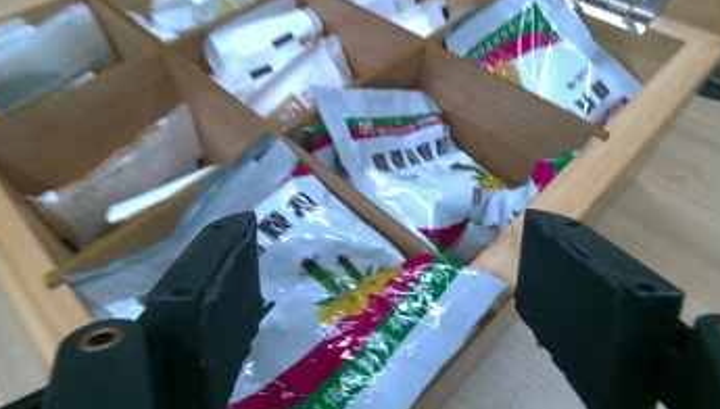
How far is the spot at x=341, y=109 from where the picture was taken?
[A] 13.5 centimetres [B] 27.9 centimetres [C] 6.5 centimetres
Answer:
[A]
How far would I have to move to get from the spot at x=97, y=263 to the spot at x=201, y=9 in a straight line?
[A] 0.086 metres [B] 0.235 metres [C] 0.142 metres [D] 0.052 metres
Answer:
[C]
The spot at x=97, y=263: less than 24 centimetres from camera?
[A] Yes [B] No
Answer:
[A]
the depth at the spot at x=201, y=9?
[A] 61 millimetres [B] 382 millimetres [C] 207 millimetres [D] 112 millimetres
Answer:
[C]
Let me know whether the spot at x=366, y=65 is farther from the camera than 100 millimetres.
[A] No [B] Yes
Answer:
[B]
